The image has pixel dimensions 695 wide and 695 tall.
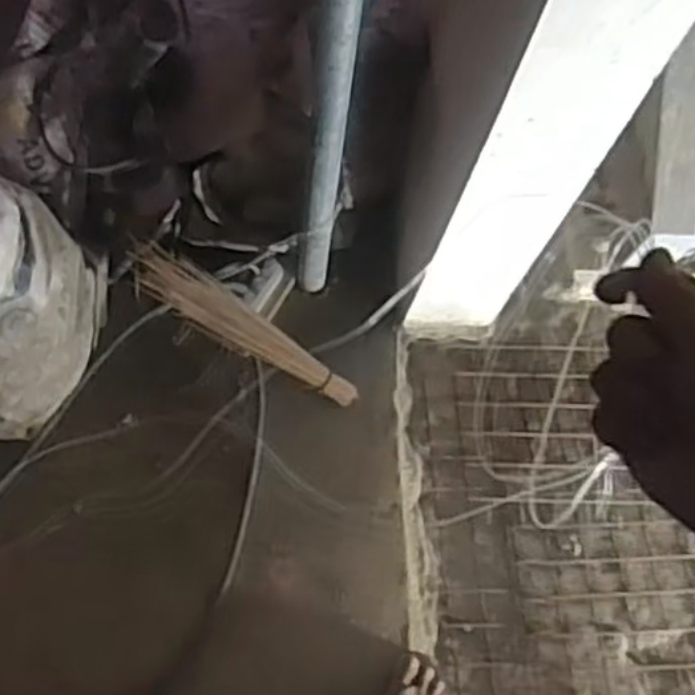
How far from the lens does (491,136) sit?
108.4 centimetres

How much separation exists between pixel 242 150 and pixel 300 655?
0.877 metres

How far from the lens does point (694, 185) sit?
1562 mm

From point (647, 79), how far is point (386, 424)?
742mm

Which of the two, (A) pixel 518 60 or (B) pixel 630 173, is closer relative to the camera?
(A) pixel 518 60

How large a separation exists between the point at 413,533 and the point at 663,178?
73.0 centimetres

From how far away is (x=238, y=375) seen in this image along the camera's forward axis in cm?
155.6

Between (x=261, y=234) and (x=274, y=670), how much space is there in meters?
0.736

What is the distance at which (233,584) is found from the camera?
4.710 ft

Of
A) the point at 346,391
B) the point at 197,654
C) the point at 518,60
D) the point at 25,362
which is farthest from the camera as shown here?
the point at 346,391

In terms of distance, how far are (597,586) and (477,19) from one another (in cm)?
92.7

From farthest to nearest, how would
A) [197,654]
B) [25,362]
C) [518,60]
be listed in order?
[197,654] → [25,362] → [518,60]

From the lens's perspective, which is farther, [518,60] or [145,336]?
[145,336]

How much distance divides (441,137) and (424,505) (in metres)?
0.615

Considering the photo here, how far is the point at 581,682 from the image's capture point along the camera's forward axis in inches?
58.99

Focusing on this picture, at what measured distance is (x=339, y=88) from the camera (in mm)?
1114

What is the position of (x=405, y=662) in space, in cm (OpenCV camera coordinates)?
(8.7, 48.8, 142.2)

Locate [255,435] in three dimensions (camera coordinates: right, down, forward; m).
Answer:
(-0.156, 0.147, 1.494)

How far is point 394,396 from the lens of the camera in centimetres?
156.2

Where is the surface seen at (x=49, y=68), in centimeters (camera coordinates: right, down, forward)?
(-54.0, -50.7, 155.9)

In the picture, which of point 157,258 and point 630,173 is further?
point 630,173

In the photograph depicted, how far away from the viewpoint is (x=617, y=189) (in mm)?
1665

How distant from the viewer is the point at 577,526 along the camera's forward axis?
61.52 inches
